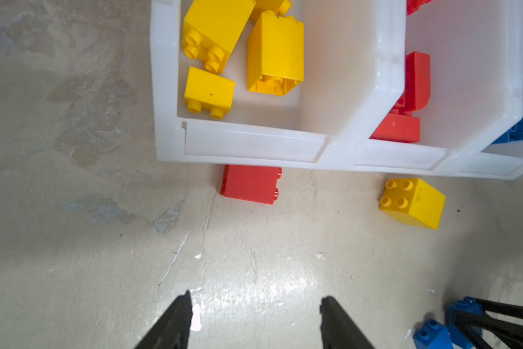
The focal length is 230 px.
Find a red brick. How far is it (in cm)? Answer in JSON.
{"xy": [249, 184], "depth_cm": 16.4}
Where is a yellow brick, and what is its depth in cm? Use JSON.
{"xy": [413, 202], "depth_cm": 19.5}
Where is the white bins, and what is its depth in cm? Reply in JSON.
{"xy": [252, 145], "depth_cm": 13.9}
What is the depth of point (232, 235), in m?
0.175
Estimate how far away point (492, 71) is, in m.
0.170
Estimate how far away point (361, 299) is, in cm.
21.4
